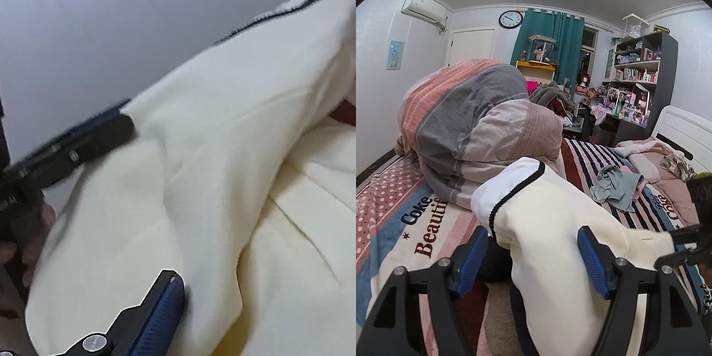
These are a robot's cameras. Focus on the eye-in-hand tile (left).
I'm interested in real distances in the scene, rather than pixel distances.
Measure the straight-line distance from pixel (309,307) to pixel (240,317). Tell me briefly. Pixel (309,307) and pixel (240,317) are 27 millimeters apart.
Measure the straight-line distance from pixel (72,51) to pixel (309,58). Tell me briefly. Pixel (72,51) and pixel (309,58) are 1878 millimeters apart.
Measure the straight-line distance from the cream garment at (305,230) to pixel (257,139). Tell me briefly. The cream garment at (305,230) and pixel (257,139) are 43 millimeters apart.
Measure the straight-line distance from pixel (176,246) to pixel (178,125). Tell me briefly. Pixel (176,246) and pixel (178,125) are 66 millimeters apart.
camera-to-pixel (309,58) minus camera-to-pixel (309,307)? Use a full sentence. The difference in camera distance, pixel (309,58) minus pixel (309,307), is 56 millimeters.
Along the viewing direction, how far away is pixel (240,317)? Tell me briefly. The scene depth at pixel (240,317) is 118 millimeters.
